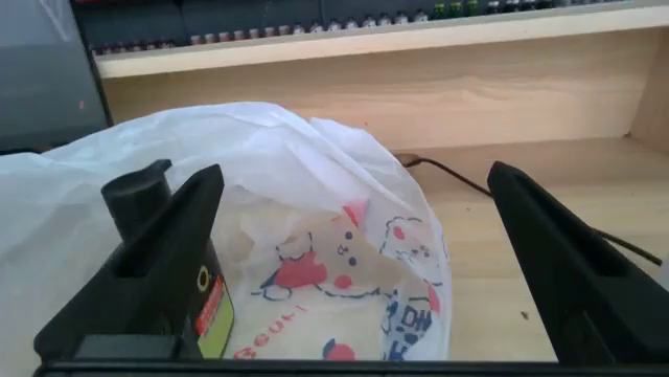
Note to self: check how much farther pixel x=424, y=152 is from the camera than pixel x=632, y=271. Roughly is fine. Reply in plain English.

About 42 cm further away.

How far does the camera sit from pixel x=522, y=305? Roughly is fine. Reply in plain English.

Around 25 cm.

For this image, determine the depth of pixel x=419, y=199. Roughly is fine. Reply in plain English.

It's roughly 25 cm from the lens.

Which is nearer in depth, pixel x=654, y=231 or pixel x=622, y=136? Reply in plain English.

I'd say pixel x=654, y=231.

What's the depth of pixel x=408, y=106 in this frame? Roughly is fine. Reply in plain English.

It's 48 cm away.

For the log: distance between pixel x=622, y=136 and pixel x=522, y=305? Roughly is fine. Reply in plain English.

About 39 cm.

